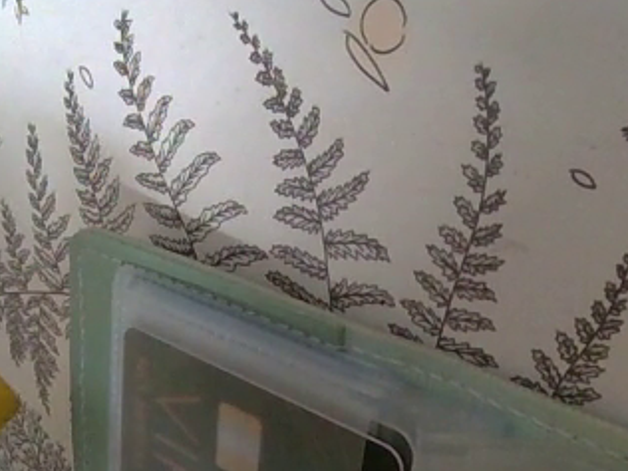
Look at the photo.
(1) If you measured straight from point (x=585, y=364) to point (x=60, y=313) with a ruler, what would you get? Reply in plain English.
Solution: In the real scene, point (x=585, y=364) and point (x=60, y=313) are separated by 0.112 metres, point to point.
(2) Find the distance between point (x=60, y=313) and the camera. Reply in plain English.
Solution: In camera coordinates, point (x=60, y=313) has a depth of 0.162 metres.
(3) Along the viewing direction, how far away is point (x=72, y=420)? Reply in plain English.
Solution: Point (x=72, y=420) lies at roughly 0.161 metres from the camera.
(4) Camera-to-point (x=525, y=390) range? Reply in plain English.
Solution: Measured from the camera, point (x=525, y=390) is 0.091 metres away.
